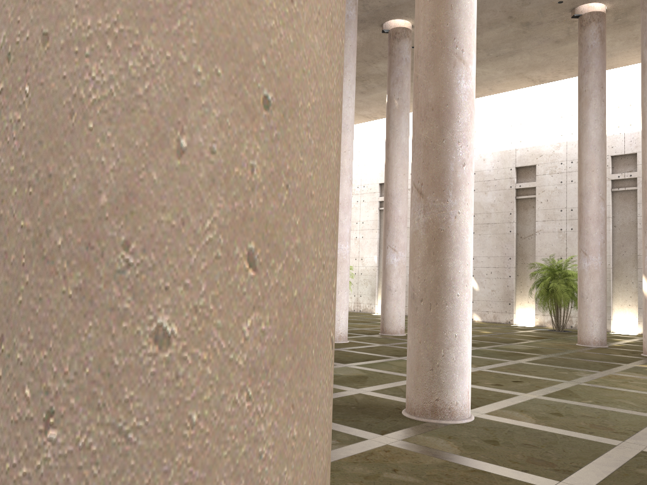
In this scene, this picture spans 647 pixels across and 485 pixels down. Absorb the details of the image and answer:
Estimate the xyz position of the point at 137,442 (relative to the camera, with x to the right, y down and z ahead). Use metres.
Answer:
(-0.26, 0.28, 0.79)

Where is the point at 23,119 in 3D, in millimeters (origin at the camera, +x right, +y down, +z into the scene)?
(-438, -180, 817)

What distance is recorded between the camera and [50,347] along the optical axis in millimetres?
786

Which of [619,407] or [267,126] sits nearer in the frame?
[267,126]

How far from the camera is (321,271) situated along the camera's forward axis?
3.41 feet

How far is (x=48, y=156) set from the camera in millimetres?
806

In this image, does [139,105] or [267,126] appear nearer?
[139,105]

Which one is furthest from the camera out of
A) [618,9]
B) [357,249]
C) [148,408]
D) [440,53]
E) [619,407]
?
[357,249]

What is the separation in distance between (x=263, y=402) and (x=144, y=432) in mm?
187

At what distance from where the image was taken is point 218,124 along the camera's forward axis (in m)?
0.86

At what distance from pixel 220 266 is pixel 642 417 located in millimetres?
8111

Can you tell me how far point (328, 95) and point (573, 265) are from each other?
77.5 ft

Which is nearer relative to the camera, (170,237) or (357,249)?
(170,237)

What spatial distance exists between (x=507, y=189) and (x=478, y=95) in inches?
181

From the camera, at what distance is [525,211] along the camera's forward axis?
26.1 meters

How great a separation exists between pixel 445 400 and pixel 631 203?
2015 cm

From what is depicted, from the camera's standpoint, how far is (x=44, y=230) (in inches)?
31.4

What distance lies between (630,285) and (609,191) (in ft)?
13.1

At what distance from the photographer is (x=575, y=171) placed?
24.5 m

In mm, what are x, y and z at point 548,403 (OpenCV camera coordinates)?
(3209, 2300, 7983)

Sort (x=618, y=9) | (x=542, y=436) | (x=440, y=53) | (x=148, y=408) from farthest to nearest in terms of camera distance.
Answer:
1. (x=618, y=9)
2. (x=440, y=53)
3. (x=542, y=436)
4. (x=148, y=408)

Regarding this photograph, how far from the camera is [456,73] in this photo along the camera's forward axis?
22.8 feet

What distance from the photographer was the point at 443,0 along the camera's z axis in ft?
23.1
